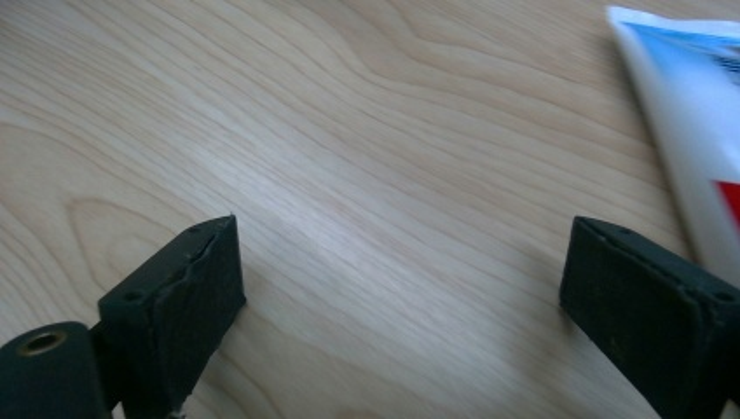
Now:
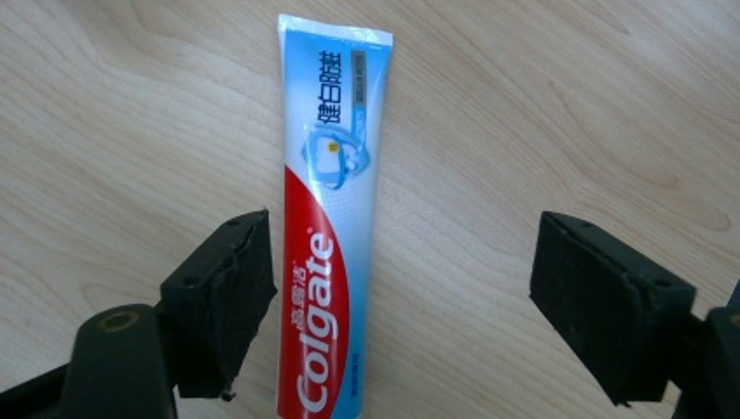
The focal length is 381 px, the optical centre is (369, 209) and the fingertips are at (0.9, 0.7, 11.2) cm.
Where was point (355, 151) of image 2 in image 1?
out of view
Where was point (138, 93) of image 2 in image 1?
[418, 106]
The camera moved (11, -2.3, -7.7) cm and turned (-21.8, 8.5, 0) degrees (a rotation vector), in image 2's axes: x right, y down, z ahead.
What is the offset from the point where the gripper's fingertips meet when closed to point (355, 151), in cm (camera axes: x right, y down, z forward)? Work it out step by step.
Match in image 1: out of view, so can't triangulate
Estimated depth: about 17.3 cm
Right of the camera = (x - centre x) * depth / focal length = (355 - 369) * 17.3 / 381 = -0.6 cm
Down from the camera = (y - centre y) * depth / focal length = (151 - 209) * 17.3 / 381 = -2.6 cm
Offset = (right, down, depth) - fingertips = (-0.6, -2.6, 17.3) - (0.9, 0.7, 11.2) = (-1.5, -3.3, 6.1) cm
Between the fingers? no
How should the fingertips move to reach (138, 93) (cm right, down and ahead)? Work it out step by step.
Match in image 1: (418, 106)
Lens distortion: small
Corrected for the turn = (418, 106) rotated by (21.8, -8.5, 0) degrees = (365, -76)
Parallax in x = 365 - 138 = 227 px
Pixels from centre = 365 - 369 = -4 px
Depth = (focal length * move right - pixels from centre * move ahead) / parallax = (381 * 11 - (-4) * (-7.7)) / 227 = (4191 - 30.8) / 227 = 4160.2 / 227 = 18.3 cm
Right of the camera = (x - centre x) * depth / focal length = (138 - 369) * 18.3 / 381 = -11.1 cm
Down from the camera = (y - centre y) * depth / focal length = (93 - 209) * 18.3 / 381 = -5.6 cm
Offset = (right, down, depth) - fingertips = (-11.1, -5.6, 18.3) - (0.9, 0.7, 11.2) = (-12.0, -6.3, 7.1) cm
Between the fingers? no
